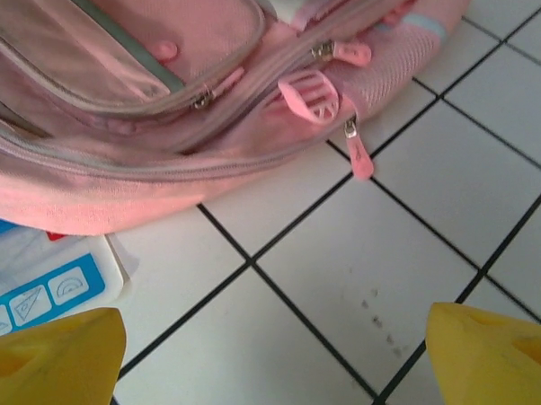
To slide the bag at (143, 94) to the nearest side edge of the photo, which way should it move, right or left?
left
Suppose a fan blew on the bag at (143, 94) from the side that faces the centre of the picture. Which way would it get pushed, left or right?
left
